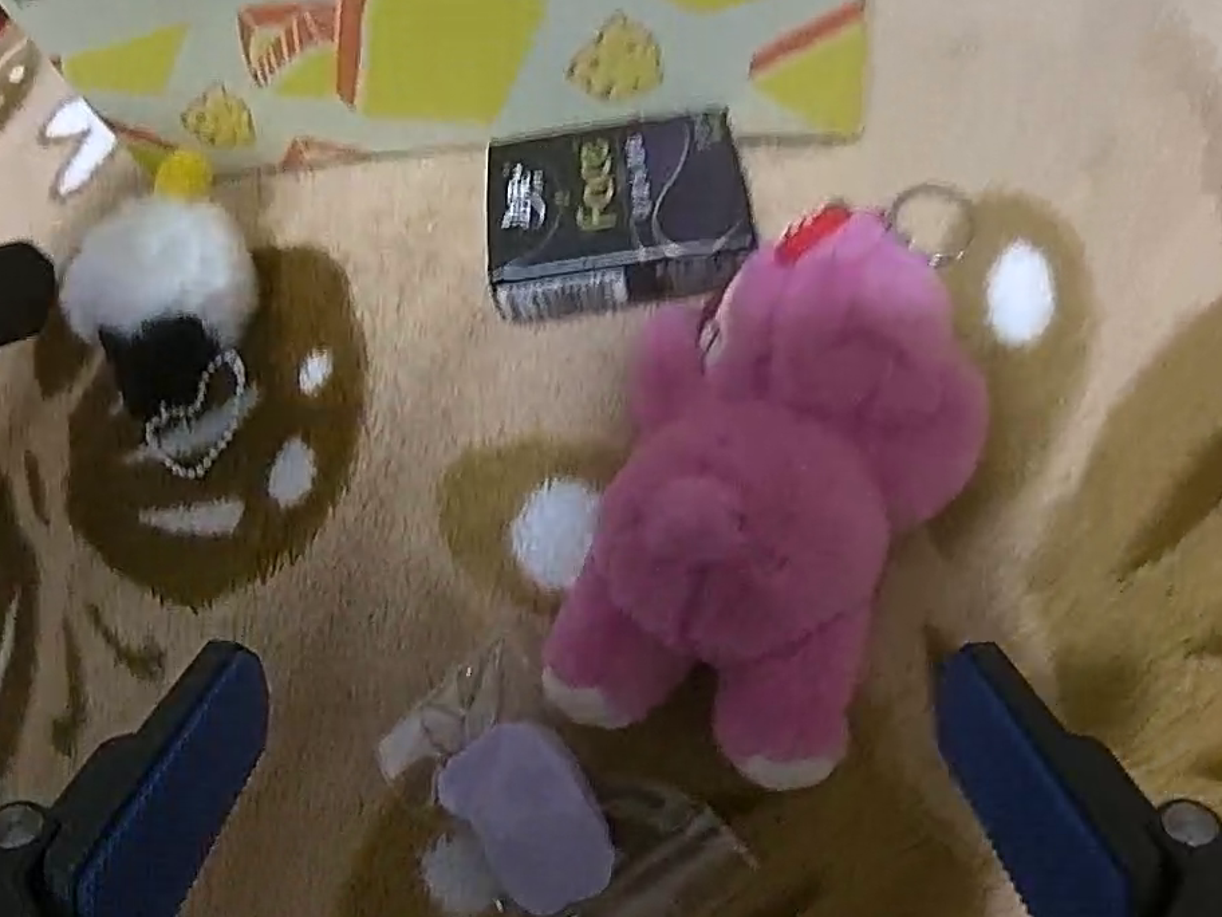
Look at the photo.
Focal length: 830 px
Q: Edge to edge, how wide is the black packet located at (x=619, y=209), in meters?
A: 0.064 m wide.
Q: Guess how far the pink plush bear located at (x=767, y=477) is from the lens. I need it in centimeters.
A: Depth: 14.4 cm.
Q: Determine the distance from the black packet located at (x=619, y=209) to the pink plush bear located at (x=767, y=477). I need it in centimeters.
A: I'd say 8.1 cm.
